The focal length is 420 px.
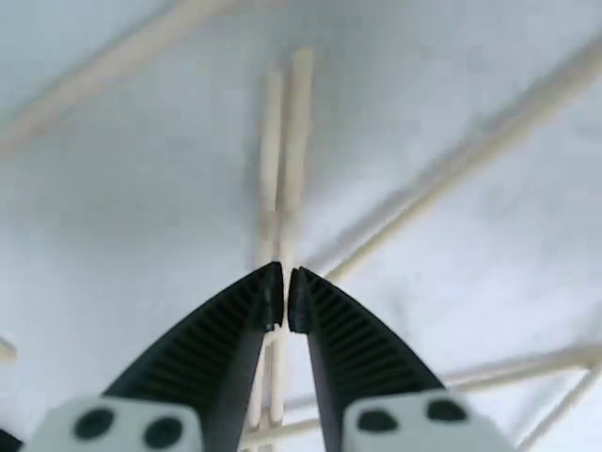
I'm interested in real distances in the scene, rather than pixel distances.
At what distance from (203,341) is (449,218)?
80 mm

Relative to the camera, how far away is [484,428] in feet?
0.241

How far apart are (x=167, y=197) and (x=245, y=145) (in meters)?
0.030

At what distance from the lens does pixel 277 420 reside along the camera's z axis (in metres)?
0.180

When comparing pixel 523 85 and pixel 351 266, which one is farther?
pixel 351 266

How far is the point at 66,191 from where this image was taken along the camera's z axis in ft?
0.419

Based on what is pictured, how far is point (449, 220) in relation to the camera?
0.130 meters

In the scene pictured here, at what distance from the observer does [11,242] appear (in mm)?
138

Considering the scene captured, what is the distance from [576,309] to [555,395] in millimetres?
45

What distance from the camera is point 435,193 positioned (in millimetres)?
126

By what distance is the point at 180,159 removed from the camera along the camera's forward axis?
0.122 meters

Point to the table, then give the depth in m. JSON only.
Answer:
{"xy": [95, 235], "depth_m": 0.135}

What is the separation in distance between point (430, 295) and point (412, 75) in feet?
0.240

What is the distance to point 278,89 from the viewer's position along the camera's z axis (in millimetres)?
112

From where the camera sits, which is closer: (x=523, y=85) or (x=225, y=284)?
(x=523, y=85)

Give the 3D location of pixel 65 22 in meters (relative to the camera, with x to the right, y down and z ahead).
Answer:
(-0.060, -0.050, 0.104)

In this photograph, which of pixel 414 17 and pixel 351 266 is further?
pixel 351 266

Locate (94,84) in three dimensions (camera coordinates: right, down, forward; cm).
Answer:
(-5.7, -3.7, 11.1)
